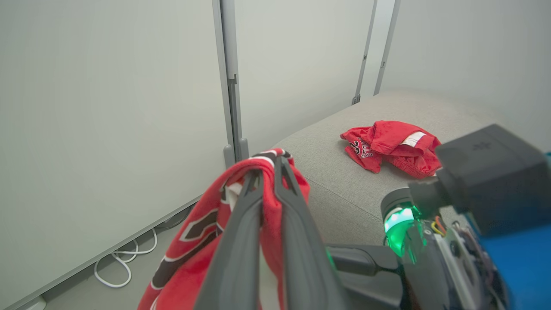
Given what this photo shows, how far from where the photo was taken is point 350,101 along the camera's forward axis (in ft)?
4.847

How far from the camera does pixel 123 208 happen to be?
2.002 feet

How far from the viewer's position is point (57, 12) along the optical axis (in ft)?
1.232

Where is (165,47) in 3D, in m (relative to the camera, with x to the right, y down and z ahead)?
(-0.293, -0.268, 0.544)

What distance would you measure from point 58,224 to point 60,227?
0.011 meters

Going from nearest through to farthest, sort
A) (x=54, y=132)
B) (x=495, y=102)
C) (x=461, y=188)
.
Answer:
(x=461, y=188) → (x=54, y=132) → (x=495, y=102)

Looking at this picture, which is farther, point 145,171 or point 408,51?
point 408,51

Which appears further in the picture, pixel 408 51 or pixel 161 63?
pixel 408 51

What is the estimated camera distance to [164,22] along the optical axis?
0.522 metres

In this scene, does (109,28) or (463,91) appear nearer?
(109,28)

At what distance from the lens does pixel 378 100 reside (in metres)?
0.908

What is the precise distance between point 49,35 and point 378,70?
142.0cm

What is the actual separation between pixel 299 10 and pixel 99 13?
2.194ft

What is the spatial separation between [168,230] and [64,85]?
56.4cm

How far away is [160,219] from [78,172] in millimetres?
306

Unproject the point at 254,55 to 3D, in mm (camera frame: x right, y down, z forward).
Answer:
(-77, -337, 758)

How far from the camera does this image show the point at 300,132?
69.7 cm

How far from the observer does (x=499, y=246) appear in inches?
2.96

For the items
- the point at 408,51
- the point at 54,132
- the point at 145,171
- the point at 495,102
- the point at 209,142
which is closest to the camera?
the point at 54,132

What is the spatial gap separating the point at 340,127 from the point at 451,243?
58.7 cm

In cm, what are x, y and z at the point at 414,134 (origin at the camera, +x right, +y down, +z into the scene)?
(28.9, -3.0, 43.1)

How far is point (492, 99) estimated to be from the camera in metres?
0.957

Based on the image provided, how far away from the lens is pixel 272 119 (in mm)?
966
